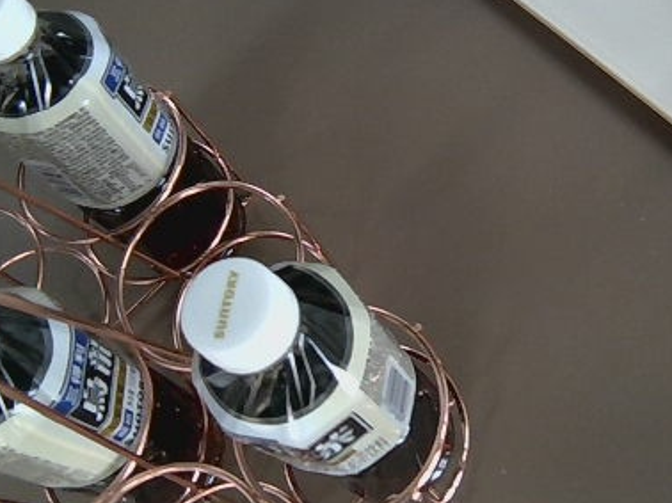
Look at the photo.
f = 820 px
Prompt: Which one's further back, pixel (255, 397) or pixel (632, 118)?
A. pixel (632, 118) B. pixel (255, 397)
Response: A

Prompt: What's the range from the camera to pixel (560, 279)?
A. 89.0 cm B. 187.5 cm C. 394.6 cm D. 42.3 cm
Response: D

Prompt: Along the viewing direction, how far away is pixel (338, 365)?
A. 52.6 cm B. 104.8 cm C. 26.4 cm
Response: C

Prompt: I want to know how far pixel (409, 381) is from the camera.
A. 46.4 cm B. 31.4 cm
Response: B

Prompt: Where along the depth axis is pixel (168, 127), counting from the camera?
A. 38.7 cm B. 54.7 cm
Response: A

